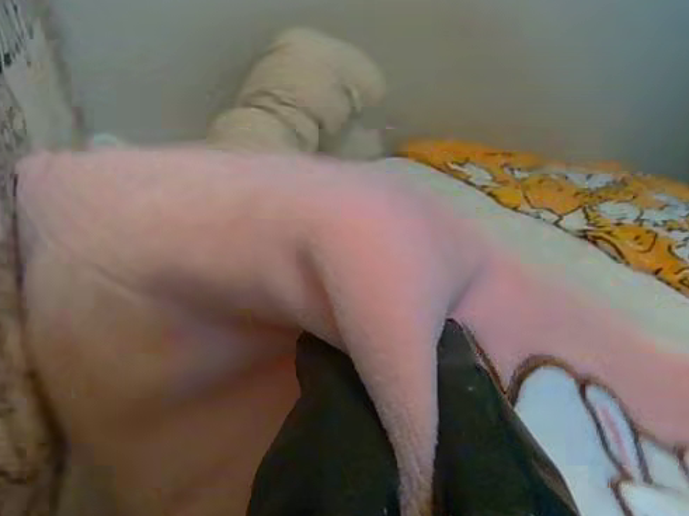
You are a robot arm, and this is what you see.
(1) Of the spot at pixel (682,227) and the pink cloth at (244,258), which has the smaller depth?
a: the pink cloth at (244,258)
b: the spot at pixel (682,227)
Solution: a
(2) What's the camera depth reading for the spot at pixel (592,424)?
a: 54 mm
b: 113 mm
c: 26 mm
d: 235 mm
Solution: b
(3) Determine the distance from the spot at pixel (155,363) to the pink cloth at (244,258).
a: 17 mm
b: 35 mm
Solution: b
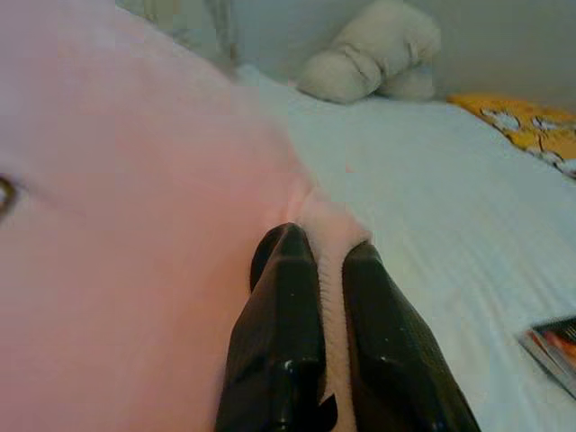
(4) Of the spot at pixel (274,222) and the spot at pixel (403,205), which has the smaller depth?
a: the spot at pixel (403,205)
b: the spot at pixel (274,222)
Solution: b
(5) What's the camera depth reading for the spot at pixel (504,146)?
a: 899 mm
b: 552 mm
Solution: a
(6) Determine the distance from the spot at pixel (542,273) to the spot at pixel (274,222).
a: 516 mm
b: 236 mm
Solution: a
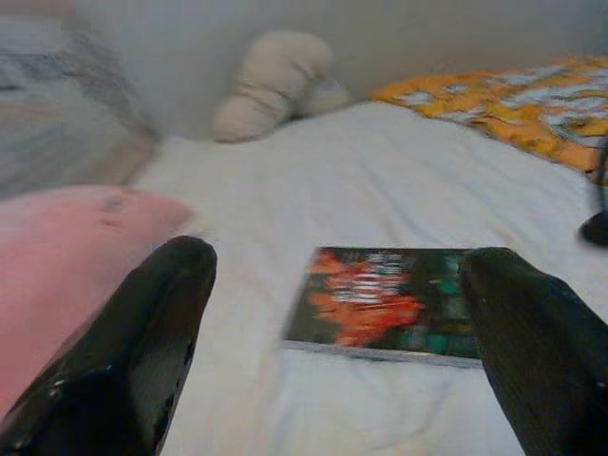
(7) Of the spot at pixel (350,189) and the spot at pixel (155,238), which has the smaller depth?
a: the spot at pixel (155,238)
b: the spot at pixel (350,189)
Solution: a
(8) What's the camera depth reading for the spot at pixel (224,212)?
a: 192 mm
b: 1184 mm
c: 352 mm
d: 646 mm
Solution: d
(9) Determine the distance from the spot at pixel (350,189) to the spot at pixel (530,86).
a: 720 mm
b: 1189 mm
Solution: a
